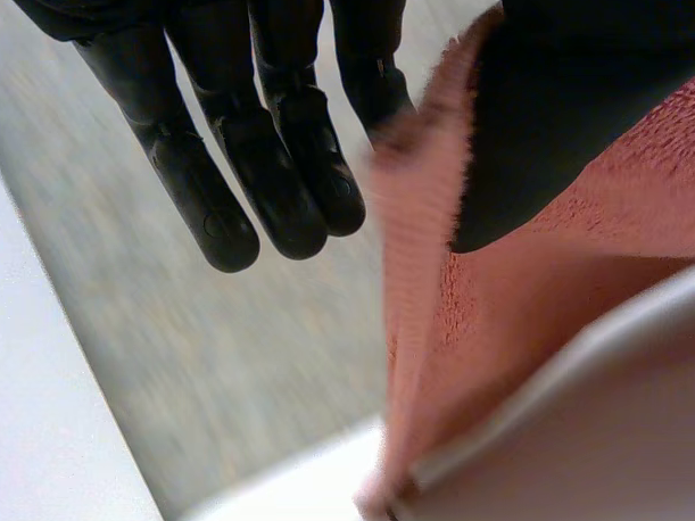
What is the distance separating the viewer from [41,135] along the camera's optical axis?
51.9 cm

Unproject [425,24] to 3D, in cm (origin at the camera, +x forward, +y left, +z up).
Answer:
(54.4, -9.6, 28.9)

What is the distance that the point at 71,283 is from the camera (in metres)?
0.536

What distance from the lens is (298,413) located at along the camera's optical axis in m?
0.571

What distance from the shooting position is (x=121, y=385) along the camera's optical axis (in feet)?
1.818

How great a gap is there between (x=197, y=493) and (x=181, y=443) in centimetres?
7.3

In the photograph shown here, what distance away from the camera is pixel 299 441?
0.575m

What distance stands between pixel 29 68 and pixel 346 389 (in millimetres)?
534

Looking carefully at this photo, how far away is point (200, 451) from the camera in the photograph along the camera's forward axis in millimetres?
572

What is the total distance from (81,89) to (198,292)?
27.1cm

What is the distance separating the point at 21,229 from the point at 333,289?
0.372 m

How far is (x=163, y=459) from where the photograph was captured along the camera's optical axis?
571mm

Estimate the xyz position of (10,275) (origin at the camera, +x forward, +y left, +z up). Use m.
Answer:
(0.468, 0.355, -0.016)

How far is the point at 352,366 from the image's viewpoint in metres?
0.571

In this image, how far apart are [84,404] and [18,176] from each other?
27.6 cm

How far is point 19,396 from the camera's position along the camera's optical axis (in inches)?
16.39

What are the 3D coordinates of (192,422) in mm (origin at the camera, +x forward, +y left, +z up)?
(567, 197, -207)

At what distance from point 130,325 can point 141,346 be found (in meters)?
0.029
